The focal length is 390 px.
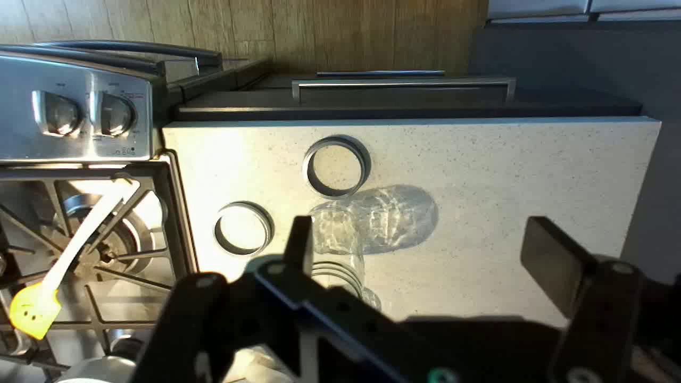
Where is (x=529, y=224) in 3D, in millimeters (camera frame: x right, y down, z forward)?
(74, 12, 156)

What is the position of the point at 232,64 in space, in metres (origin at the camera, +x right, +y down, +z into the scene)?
(-0.344, -0.402, 1.212)

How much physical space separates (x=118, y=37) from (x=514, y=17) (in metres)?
1.284

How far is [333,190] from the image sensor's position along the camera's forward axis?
563 millimetres

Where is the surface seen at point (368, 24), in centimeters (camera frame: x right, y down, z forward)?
(8.5, -57.0, 131.9)

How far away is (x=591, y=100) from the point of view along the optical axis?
22.41 inches

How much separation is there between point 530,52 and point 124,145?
0.852 m

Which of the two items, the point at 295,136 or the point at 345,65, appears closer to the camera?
the point at 295,136

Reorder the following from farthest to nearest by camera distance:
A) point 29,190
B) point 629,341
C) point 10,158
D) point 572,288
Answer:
point 29,190 > point 10,158 > point 572,288 > point 629,341

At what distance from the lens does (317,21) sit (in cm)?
131.8

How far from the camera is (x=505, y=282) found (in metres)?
0.626

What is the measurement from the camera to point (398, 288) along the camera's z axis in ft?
2.074

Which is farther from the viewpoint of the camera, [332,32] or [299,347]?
[332,32]

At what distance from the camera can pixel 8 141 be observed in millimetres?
506

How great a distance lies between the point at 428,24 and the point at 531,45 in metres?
0.507

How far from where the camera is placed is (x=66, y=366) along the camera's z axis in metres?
0.669

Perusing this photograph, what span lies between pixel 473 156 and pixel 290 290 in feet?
1.587

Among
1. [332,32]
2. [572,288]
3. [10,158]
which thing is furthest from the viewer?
[332,32]

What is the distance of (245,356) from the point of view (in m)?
0.690

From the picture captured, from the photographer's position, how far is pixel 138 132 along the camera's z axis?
513mm

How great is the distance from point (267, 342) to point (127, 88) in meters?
0.504

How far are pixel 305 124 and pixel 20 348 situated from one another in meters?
0.607

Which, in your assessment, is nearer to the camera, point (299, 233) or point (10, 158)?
point (299, 233)
